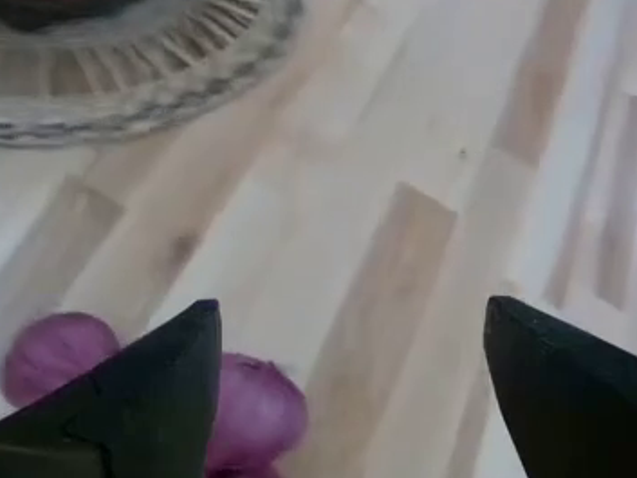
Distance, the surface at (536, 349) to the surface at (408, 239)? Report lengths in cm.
28.7
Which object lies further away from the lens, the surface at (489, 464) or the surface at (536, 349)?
surface at (489, 464)
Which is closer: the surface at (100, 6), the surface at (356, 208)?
surface at (100, 6)
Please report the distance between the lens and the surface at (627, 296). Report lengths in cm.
41.2
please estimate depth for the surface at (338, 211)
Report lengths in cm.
36.4
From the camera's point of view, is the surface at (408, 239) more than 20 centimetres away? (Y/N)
Y
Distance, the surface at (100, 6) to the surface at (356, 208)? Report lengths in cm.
18.6
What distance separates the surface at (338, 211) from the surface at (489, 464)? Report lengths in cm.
16.8
